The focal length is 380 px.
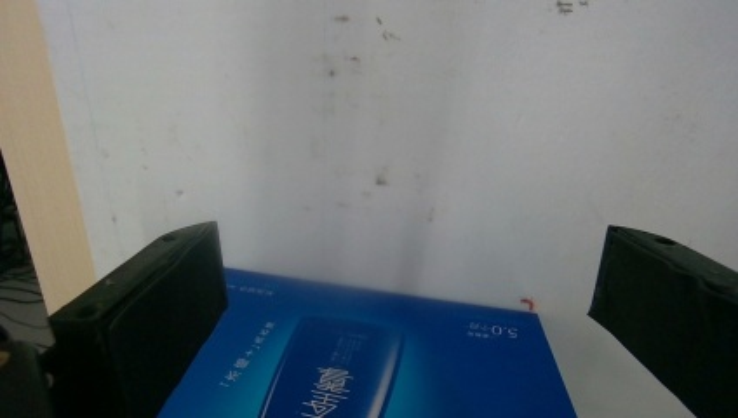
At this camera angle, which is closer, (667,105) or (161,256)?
(161,256)

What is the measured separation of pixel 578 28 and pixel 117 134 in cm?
31.5

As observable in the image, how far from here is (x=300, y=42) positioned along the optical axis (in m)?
0.236

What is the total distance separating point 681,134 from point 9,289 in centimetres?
171.9

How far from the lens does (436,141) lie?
242 millimetres

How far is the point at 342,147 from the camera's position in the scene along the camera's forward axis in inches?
9.97

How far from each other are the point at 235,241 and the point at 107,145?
12.0 cm

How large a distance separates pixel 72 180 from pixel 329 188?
220 mm

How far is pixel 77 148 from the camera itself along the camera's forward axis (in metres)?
0.289

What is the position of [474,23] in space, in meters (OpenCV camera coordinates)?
(0.060, -0.107, 0.217)

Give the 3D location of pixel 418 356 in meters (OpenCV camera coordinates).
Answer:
(0.028, 0.085, 0.218)

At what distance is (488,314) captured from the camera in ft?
0.854

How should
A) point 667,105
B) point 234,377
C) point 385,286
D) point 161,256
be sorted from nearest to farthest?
point 161,256 → point 234,377 → point 667,105 → point 385,286

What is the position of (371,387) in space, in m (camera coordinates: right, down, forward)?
(0.001, 0.091, 0.193)

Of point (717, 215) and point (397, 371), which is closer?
point (397, 371)

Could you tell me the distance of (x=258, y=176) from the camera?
0.888 ft

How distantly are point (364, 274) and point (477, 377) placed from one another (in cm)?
10.8

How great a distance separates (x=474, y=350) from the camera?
8.88 inches

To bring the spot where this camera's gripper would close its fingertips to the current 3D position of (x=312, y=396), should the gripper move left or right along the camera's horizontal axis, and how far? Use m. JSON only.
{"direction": "left", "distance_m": 0.038}

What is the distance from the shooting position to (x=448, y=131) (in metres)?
0.239

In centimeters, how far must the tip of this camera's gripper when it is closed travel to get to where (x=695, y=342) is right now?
6.9

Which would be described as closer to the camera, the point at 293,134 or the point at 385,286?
the point at 293,134

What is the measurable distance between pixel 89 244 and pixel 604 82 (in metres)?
0.402

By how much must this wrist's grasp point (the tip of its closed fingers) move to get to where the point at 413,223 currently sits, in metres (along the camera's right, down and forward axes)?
(0.021, 0.002, 0.149)

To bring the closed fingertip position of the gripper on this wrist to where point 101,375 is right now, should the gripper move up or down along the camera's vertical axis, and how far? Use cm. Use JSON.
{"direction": "down", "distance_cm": 1.8}

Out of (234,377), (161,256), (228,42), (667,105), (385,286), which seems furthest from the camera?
(385,286)

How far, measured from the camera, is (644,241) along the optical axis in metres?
0.080
